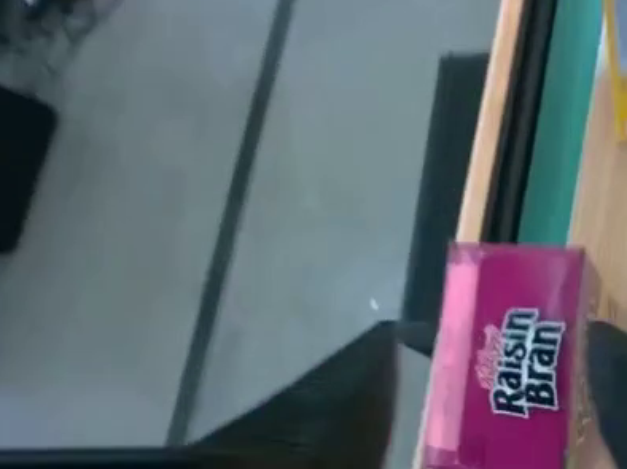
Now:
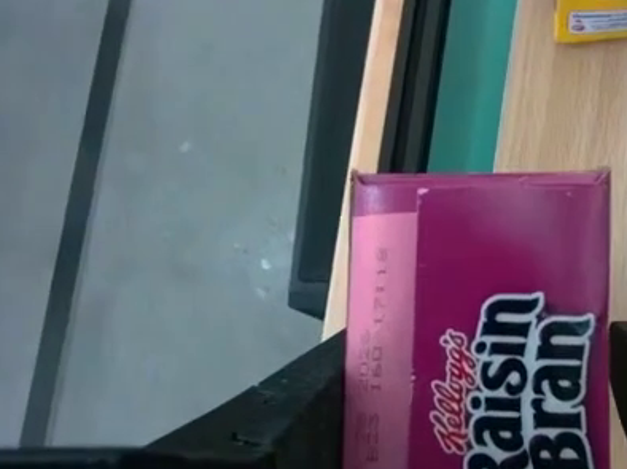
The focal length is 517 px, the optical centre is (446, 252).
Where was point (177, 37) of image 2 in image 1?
[310, 109]
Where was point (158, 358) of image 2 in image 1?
[279, 388]
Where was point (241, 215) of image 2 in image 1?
[356, 262]
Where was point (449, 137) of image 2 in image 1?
[538, 208]
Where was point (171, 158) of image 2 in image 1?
[299, 211]
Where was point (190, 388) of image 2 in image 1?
hidden
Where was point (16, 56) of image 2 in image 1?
[186, 129]
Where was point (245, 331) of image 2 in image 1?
hidden
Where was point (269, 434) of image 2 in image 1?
on the gripper
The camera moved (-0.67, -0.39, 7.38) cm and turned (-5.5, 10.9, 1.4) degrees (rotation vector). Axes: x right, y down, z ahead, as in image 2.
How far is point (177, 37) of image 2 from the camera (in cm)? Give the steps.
Match in image 1: (310, 109)
Lens distortion: small
Corrected for the turn = (310, 109) rotated by (5.5, -10.9, -1.4) degrees = (186, 46)
Parallax in x = 186 - 177 = 9 px, too small to triangulate
Depth ~ 131.3 cm
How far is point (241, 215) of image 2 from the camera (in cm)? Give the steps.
Match in image 1: (356, 262)
Lens distortion: small
Corrected for the turn = (356, 262) rotated by (5.5, -10.9, -1.4) degrees = (249, 215)
Parallax in x = 249 - 241 = 8 px, too small to triangulate
Depth ~ 119.3 cm
